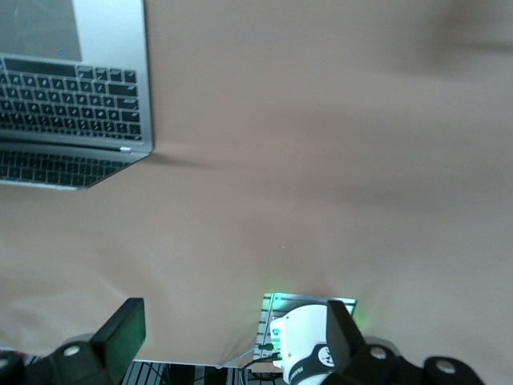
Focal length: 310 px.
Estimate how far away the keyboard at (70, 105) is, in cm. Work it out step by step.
True size ≈ 10.1 cm
Edge pixels: (68, 134), (73, 66)
Apparent size = √((73 − 68)² + (134 − 66)²) = 68 px
Depth = focal length × true size / apparent size = 310 × 10.1 / 68 = 46.0 cm
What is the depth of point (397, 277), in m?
0.618
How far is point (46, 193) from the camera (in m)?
0.523
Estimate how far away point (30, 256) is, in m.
0.589
